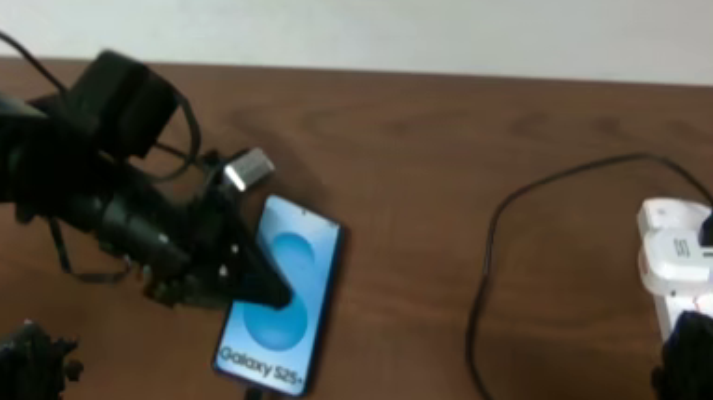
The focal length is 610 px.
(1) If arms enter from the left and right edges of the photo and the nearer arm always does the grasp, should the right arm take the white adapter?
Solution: yes
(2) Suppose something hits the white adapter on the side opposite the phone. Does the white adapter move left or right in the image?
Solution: left
